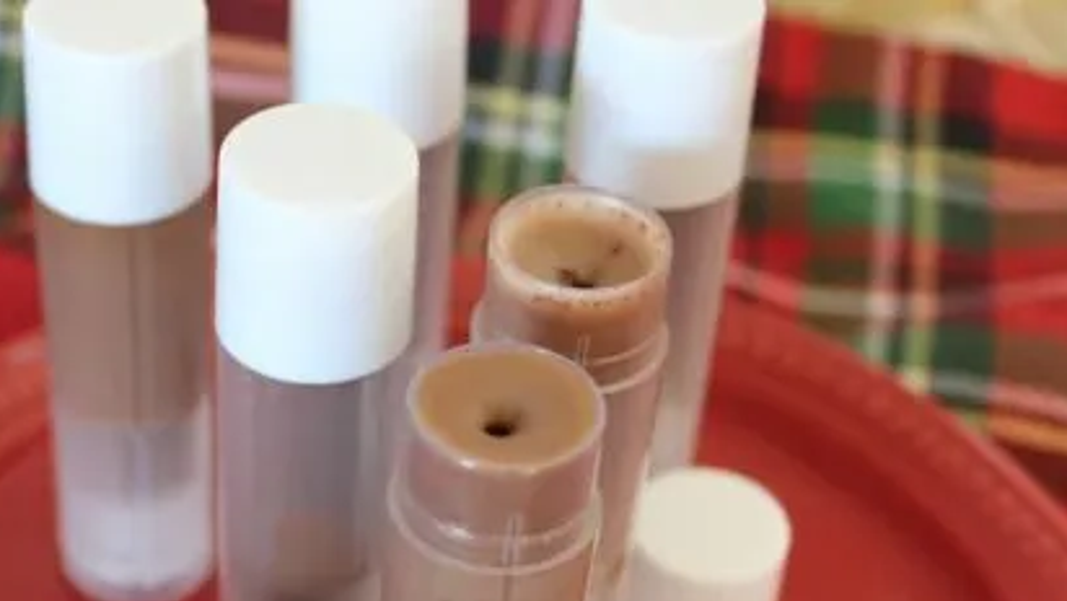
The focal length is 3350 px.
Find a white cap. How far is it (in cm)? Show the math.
Location: (317, 244)
Opposite edges: (312, 384), (319, 107)
Size in pixels = √((319 − 312)² + (384 − 107)²) = 277 px
Physical size ≈ 2.4 cm
Distance = focal length × physical size ÷ size in pixels = 3350 × 2.4 ÷ 277 = 29.0 cm
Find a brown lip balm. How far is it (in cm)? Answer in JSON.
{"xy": [615, 338], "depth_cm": 29.7}
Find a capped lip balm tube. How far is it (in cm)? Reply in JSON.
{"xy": [306, 405], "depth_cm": 30.1}
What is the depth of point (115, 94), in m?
0.30
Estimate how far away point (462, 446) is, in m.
0.28
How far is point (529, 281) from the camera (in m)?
0.30
